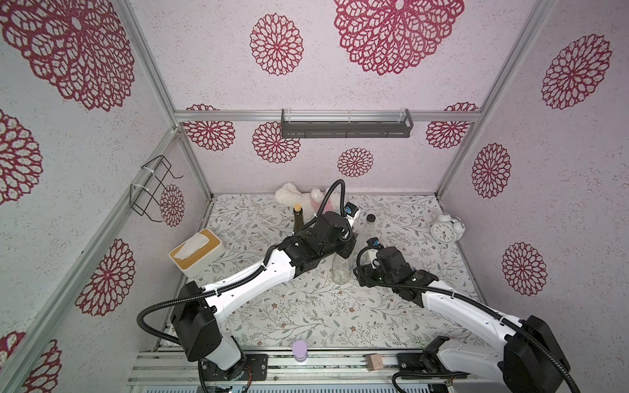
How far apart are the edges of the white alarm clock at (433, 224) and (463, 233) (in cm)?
11.4
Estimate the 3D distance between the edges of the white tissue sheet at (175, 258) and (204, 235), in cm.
13.3
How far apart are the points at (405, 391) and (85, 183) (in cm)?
102.5
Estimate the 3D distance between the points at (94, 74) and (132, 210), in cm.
35.5
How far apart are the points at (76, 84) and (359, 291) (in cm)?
100.3
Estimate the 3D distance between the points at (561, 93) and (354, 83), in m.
0.587
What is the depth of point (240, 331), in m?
0.827
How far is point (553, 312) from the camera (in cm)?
69.4
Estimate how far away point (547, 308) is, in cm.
71.3
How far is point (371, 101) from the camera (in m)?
0.926
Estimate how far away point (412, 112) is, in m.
0.937
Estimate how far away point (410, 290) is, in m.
0.602
